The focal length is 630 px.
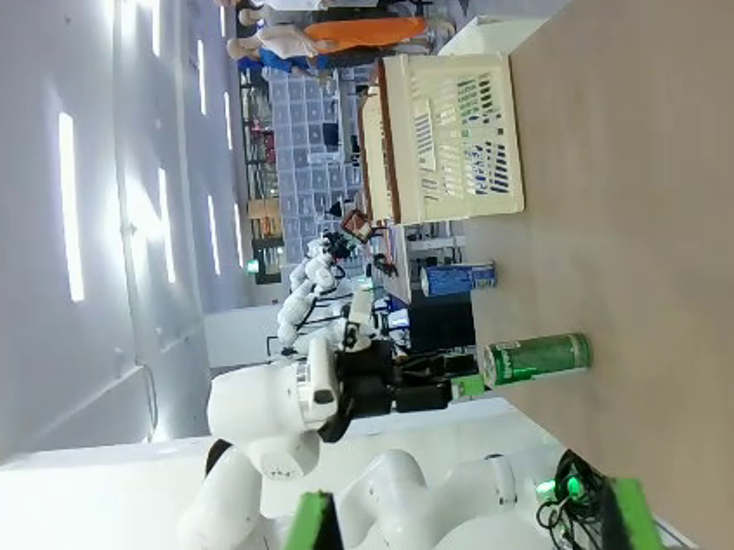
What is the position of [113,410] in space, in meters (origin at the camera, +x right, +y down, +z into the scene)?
(-1.364, 0.702, 3.156)

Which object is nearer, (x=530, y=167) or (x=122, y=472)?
(x=530, y=167)

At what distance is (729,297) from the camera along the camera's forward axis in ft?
1.444

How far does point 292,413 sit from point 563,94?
48.4cm

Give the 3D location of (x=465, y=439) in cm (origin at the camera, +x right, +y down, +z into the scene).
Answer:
(30.4, 51.0, 189.8)

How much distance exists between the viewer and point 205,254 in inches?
215.78

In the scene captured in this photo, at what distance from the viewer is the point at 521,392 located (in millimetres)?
998

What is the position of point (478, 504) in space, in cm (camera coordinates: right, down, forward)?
(18.7, 39.1, 102.0)

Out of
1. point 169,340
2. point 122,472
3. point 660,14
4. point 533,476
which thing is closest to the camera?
point 660,14

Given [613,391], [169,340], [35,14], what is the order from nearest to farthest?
[613,391] < [35,14] < [169,340]

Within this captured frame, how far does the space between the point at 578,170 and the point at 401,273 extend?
225.9 centimetres

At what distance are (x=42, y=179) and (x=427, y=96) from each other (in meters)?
2.298

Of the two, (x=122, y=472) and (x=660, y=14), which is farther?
(x=122, y=472)

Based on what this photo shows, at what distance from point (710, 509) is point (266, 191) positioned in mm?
5487

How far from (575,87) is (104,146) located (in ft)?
10.746

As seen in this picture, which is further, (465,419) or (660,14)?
(465,419)

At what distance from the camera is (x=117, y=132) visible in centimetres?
357.6

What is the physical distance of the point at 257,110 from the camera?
5803 mm

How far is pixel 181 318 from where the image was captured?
15.497ft

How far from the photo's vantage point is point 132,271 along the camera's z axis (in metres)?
3.720

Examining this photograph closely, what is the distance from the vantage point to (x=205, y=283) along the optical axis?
18.080 feet

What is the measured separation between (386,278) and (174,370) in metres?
1.983

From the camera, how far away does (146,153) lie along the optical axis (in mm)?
4149
